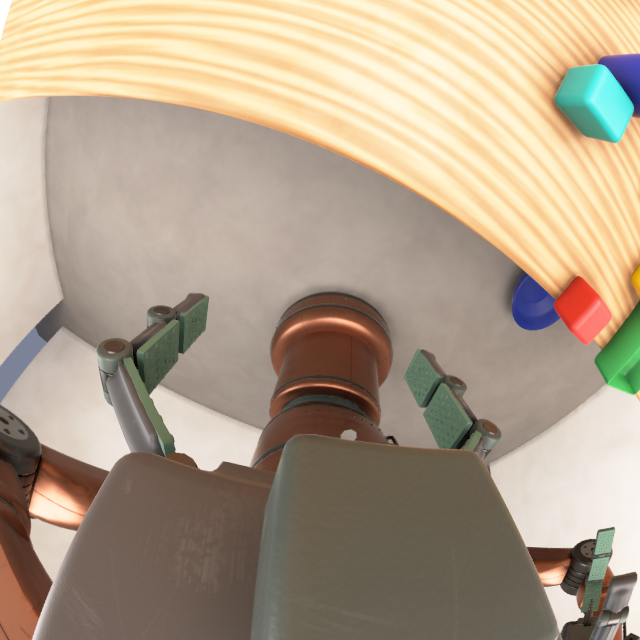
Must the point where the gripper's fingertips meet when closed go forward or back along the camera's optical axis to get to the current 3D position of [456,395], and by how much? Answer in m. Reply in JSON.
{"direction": "back", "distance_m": 0.043}

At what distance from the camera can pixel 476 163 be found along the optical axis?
0.166 meters

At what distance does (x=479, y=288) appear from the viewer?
0.994 metres

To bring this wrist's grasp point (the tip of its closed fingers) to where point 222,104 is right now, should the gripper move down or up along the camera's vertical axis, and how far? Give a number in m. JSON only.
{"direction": "up", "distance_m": 0.188}

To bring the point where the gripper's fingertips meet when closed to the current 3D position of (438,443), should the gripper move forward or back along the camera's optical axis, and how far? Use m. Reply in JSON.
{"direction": "back", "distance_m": 0.048}

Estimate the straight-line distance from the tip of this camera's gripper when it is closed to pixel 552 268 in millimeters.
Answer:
251

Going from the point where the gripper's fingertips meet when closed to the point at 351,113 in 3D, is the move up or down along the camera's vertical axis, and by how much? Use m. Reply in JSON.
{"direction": "up", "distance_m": 0.166}

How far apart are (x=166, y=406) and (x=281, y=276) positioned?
58.54 inches

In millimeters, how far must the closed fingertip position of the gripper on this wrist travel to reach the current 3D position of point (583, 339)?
280

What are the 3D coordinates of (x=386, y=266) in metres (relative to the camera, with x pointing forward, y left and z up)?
(1.011, -0.254, 0.205)

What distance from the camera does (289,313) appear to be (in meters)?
1.084

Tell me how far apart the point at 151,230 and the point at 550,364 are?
7.287ft

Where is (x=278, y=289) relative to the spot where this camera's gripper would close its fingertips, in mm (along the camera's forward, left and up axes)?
(981, 173, 143)

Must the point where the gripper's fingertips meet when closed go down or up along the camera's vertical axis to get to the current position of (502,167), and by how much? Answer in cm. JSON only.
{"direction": "up", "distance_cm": 13.6}

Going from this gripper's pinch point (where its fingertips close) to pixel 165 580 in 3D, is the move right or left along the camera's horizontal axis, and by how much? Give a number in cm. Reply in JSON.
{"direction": "left", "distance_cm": 1.7}

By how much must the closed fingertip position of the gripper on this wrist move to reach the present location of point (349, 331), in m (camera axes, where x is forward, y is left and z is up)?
(0.812, -0.111, -0.029)

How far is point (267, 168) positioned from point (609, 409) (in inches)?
101.57

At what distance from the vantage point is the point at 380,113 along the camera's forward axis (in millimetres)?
158

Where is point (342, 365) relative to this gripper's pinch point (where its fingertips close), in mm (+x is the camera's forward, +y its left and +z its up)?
(672, -75, -129)

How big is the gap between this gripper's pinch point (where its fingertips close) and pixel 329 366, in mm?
673
